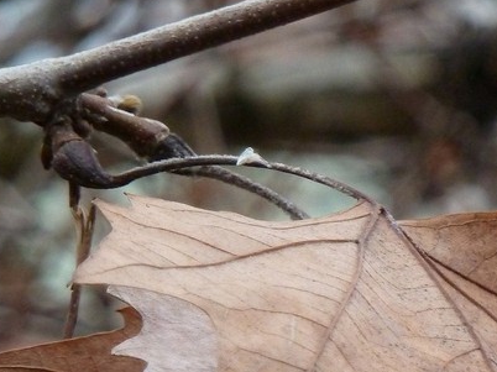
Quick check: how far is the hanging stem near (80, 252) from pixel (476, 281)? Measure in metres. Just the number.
0.058
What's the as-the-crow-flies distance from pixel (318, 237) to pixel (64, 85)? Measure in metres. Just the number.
0.042
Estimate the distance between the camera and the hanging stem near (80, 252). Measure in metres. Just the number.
0.282
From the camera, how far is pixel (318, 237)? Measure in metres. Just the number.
0.273
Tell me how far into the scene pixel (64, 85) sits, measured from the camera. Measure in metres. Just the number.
0.274
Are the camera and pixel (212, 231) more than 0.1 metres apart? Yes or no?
yes
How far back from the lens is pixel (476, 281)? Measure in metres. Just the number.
0.285
